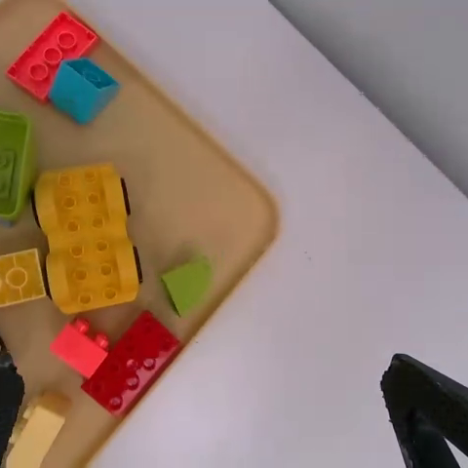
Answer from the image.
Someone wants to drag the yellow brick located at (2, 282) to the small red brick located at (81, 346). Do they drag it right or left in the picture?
Right.

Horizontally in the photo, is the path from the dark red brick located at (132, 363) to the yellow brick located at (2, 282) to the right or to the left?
Left.

